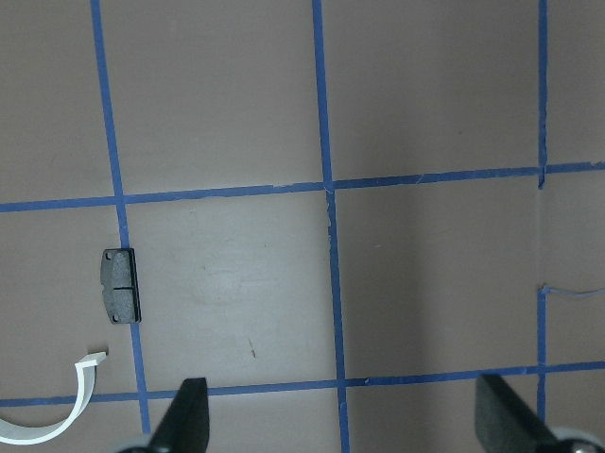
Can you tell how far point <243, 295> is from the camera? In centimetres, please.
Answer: It's 52.0 centimetres away.
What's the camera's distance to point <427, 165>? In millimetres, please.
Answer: Looks like 493 millimetres.
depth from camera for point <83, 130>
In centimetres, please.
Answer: Roughly 48.3 centimetres.
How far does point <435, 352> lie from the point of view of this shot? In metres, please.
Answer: Close to 0.537 metres.
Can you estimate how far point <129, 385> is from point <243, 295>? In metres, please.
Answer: About 0.184 metres, straight-line.
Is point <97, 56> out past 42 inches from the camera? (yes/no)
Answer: No.
